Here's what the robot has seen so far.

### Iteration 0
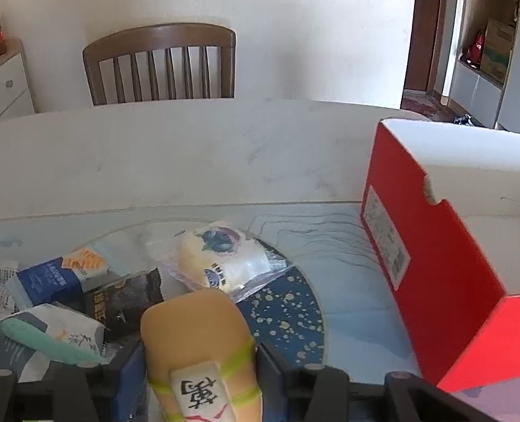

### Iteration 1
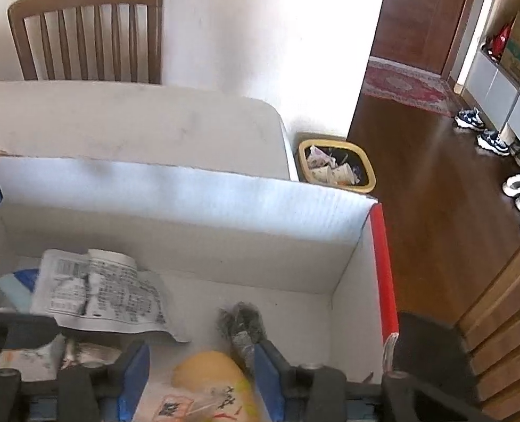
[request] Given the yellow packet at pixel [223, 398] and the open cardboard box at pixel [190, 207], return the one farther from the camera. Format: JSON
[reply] {"answer": "open cardboard box"}
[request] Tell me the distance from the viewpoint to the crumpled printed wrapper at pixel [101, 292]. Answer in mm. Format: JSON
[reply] {"answer_mm": 231}
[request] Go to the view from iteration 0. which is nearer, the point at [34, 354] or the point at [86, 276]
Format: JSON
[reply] {"answer": "point at [34, 354]"}
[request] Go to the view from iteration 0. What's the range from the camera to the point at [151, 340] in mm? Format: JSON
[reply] {"answer_mm": 127}
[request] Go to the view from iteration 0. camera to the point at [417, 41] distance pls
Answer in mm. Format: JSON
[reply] {"answer_mm": 2757}
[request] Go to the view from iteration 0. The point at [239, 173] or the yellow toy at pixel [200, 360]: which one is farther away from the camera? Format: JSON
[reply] {"answer": "point at [239, 173]"}
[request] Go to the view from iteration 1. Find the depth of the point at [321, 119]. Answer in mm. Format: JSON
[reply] {"answer_mm": 1283}
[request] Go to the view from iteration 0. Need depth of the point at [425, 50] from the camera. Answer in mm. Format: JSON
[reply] {"answer_mm": 2804}
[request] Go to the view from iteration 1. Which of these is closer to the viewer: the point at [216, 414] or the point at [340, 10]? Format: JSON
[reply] {"answer": "point at [216, 414]"}
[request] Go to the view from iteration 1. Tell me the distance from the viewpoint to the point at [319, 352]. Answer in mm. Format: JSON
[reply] {"answer_mm": 276}
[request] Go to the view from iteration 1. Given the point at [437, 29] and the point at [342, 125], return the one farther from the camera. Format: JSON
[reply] {"answer": "point at [437, 29]"}
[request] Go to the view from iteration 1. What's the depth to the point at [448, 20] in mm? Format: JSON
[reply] {"answer_mm": 2391}
